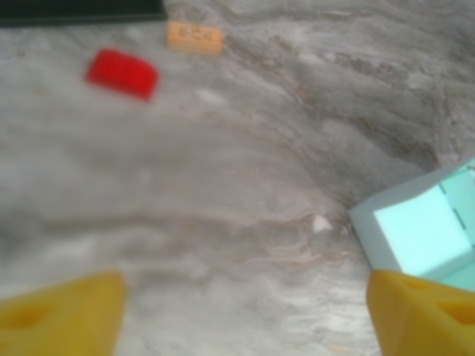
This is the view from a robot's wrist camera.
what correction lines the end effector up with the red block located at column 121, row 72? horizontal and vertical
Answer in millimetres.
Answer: left: 119 mm / up: 44 mm
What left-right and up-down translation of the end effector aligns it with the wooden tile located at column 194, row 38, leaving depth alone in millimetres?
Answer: left: 56 mm / up: 73 mm
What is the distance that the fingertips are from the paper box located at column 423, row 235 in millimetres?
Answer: approximately 310 mm
